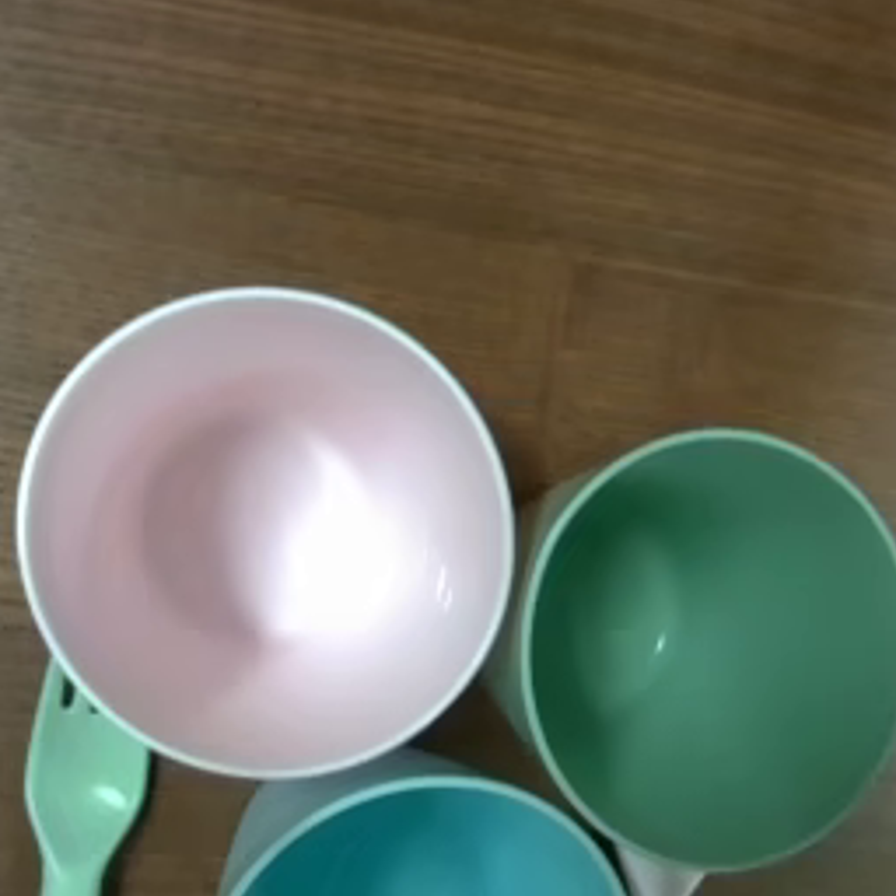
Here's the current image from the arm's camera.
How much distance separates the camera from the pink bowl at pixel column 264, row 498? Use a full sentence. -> The depth at the pink bowl at pixel column 264, row 498 is 254 mm.
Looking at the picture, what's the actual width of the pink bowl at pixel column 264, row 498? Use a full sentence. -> In reality, the pink bowl at pixel column 264, row 498 is 78 mm wide.
